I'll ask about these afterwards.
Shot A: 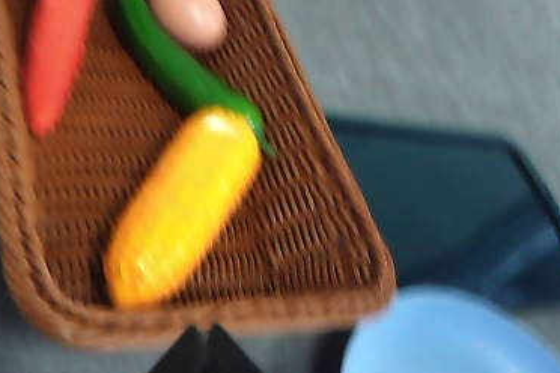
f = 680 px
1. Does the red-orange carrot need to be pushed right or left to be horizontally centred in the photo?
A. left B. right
B
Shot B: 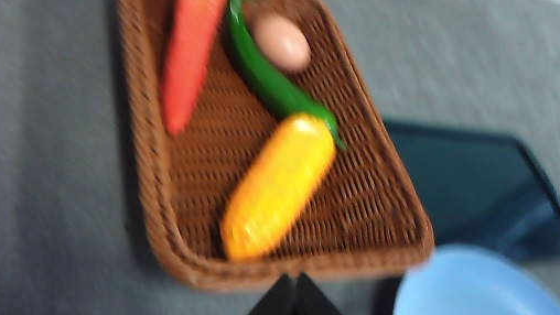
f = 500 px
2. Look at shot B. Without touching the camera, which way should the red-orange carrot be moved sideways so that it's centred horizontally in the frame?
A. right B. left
A
